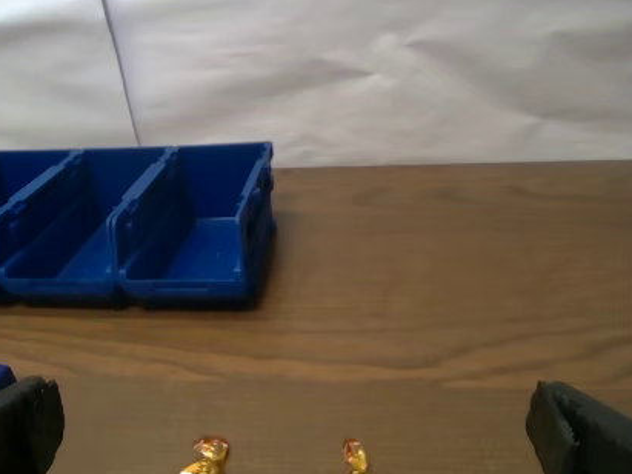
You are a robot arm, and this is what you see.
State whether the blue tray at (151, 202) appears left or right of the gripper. Left
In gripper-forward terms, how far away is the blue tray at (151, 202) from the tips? ~306 mm
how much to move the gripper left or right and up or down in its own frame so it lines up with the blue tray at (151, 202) Left 131 mm and down 107 mm
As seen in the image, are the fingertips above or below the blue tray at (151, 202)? Below
